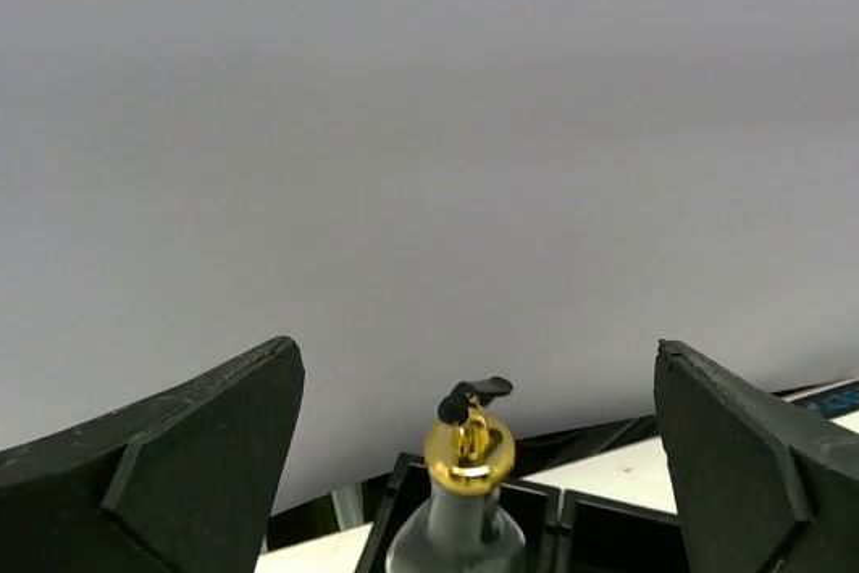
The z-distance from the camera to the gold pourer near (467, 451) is 230 mm.
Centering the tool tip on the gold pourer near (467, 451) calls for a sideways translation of 6 mm left.
